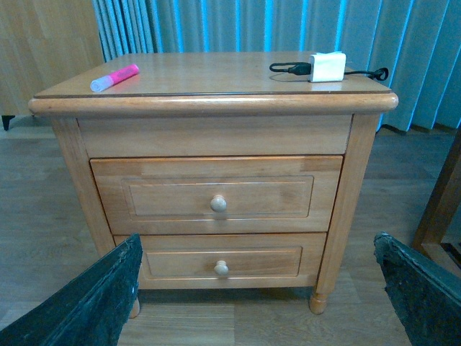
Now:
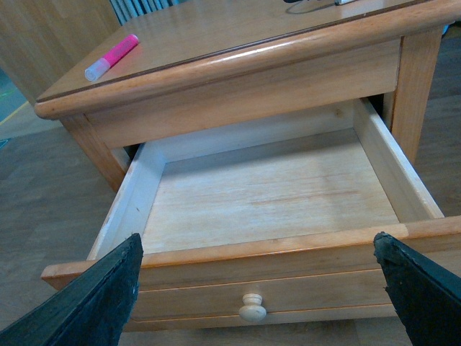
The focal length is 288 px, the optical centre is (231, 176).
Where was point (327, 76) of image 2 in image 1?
[296, 131]
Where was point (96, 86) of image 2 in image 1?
[100, 96]
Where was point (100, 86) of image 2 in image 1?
[103, 97]
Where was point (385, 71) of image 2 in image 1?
[339, 137]
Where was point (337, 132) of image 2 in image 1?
hidden
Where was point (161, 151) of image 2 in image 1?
hidden
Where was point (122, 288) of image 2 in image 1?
on the gripper
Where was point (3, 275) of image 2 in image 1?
out of view
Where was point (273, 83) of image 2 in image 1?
[253, 127]
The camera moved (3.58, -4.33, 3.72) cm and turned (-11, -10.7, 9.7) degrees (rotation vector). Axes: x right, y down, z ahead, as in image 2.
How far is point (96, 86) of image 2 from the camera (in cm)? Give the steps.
In image 1: (100, 96)
Lens distortion: small
Corrected for the turn = (100, 96) rotated by (11, 10.7, -9.7) degrees = (138, 60)
Disparity in x = 138 - 96 = 42 px
Pixels from centre = 138 - 231 = -93 px
Depth = (focal length · move right - pixels from centre · move ahead) / disparity = (288 · 3.58 - (-93) · 3.72) / 42 = (1031.04 - (-345.96)) / 42 = 1377 / 42 = 32.8 cm
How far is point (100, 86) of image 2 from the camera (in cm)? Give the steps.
In image 1: (103, 97)
Lens distortion: small
Corrected for the turn = (103, 97) rotated by (11, 10.7, -9.7) degrees = (141, 60)
Disparity in x = 141 - 100 = 41 px
Pixels from centre = 141 - 231 = -90 px
Depth = (focal length · move right - pixels from centre · move ahead) / disparity = (288 · 3.58 - (-90) · 3.72) / 41 = (1031.04 - (-334.8)) / 41 = 1365.84 / 41 = 33.3 cm
